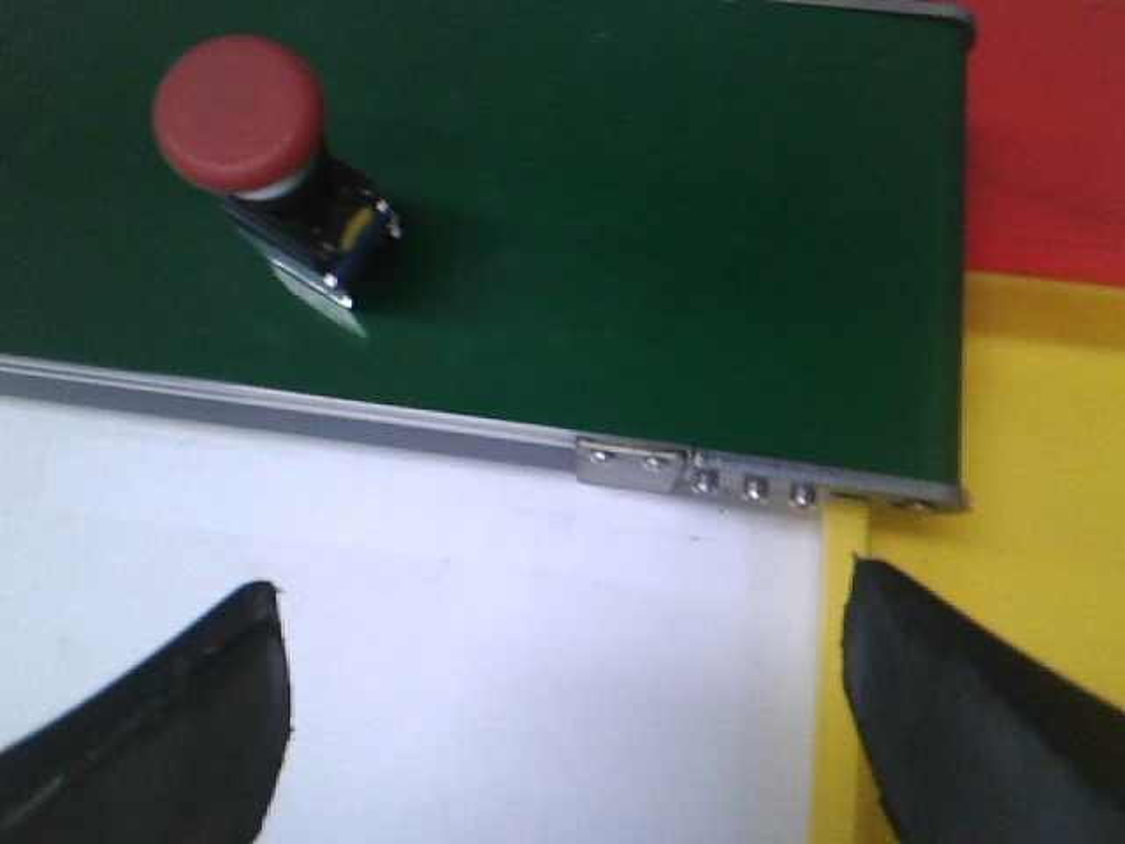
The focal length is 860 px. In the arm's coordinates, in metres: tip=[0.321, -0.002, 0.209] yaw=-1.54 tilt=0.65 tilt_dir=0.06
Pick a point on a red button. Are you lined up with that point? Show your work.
Red button: pixel (239, 104)
Going straight down, the gripper lands at: (589, 654)
Gap right in the picture ≈ -0.073 m
Gap up in the picture ≈ 0.117 m
Picture right, in the arm's axes = (cos(yaw), sin(yaw)) = (cos(-1.54), sin(-1.54)) = (0.031, -1.000)
Picture up, in the arm's axes = (-sin(yaw), cos(yaw)) = (1.000, 0.031)
Move = gap right · picture right + gap up · picture up = -0.073 · (0.031, -1.000) + 0.117 · (1.000, 0.031) = (0.115, 0.077) m
Target = tip + move = (0.321, -0.002) + (0.115, 0.077) = (0.436, 0.075) m
Length of the move = √(0.115² + 0.077²) = 0.138 m
Lined up (within 0.02 m)? 0.138 ≥ 0.02, so no
